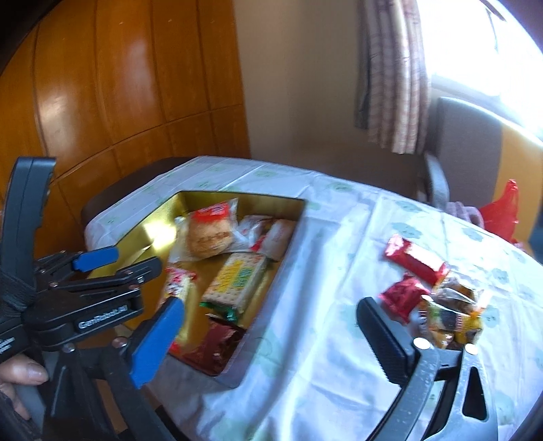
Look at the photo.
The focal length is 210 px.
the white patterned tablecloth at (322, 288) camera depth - 25.0 cm.
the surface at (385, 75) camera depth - 66.0 cm.
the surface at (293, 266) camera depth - 28.5 cm.
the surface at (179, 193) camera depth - 40.2 cm.
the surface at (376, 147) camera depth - 112.7 cm.
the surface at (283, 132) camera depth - 150.9 cm.
